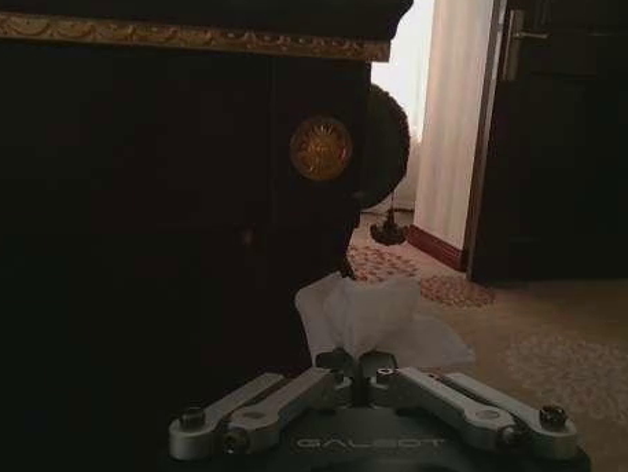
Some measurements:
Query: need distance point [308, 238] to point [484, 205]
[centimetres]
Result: 170.1 cm.
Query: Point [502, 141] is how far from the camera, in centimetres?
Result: 190.9 cm.
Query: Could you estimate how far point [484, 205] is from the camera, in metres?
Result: 1.975 m.
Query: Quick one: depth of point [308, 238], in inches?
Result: 15.8 in.
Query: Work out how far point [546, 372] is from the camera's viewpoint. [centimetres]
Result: 144.3 cm.
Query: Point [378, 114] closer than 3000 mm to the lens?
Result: Yep.
